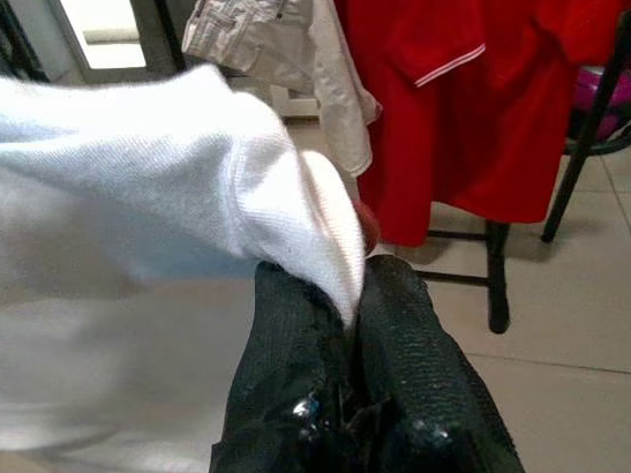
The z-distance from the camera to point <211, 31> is 72cm.
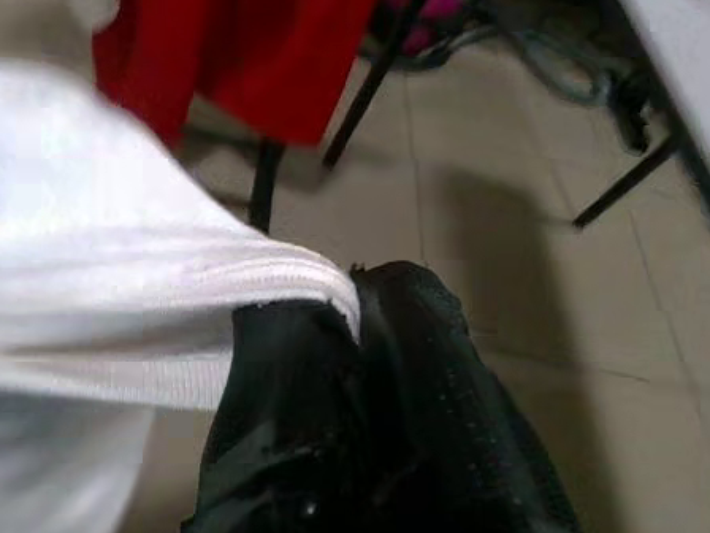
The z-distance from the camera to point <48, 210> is 10cm.
